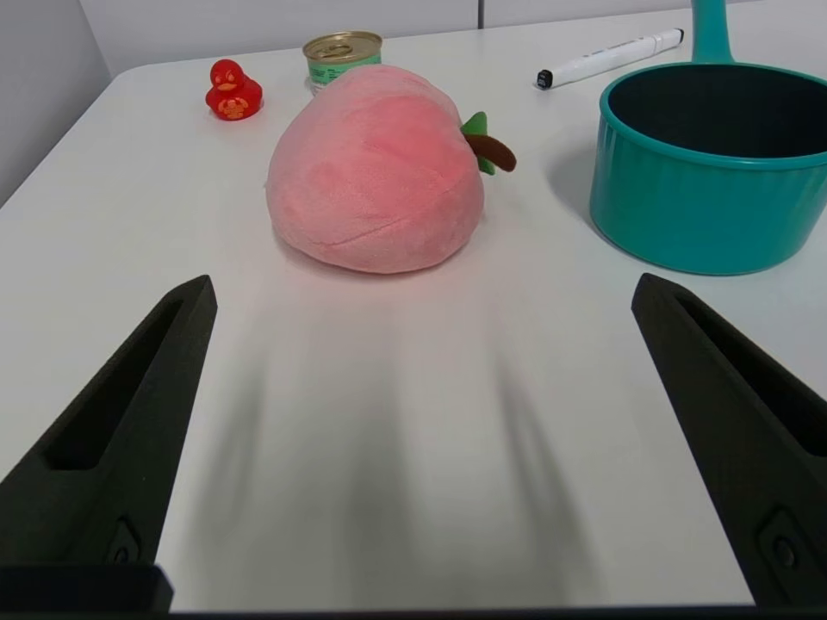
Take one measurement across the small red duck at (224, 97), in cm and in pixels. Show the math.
True size ≈ 3.9 cm
Edge pixels: (213, 110), (246, 76)
Size in the image = √((246 − 213)² + (110 − 76)²) = 47 px
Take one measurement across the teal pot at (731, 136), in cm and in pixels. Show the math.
True size ≈ 11.5 cm
Edge pixels: (614, 82), (812, 226)
Size in the image = √((812 − 614)² + (226 − 82)²) = 245 px
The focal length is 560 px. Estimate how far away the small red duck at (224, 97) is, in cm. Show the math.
Distance from the camera = focal length × true size ÷ size in the image = 560 × 3.9 ÷ 47 = 46.5 cm
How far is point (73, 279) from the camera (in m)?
0.304
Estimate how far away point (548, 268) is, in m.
0.276
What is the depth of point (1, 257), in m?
0.325
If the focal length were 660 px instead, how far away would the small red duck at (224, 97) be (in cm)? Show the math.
Distance from the camera = focal length × true size ÷ size in the image = 660 × 3.9 ÷ 47 = 54.8 cm
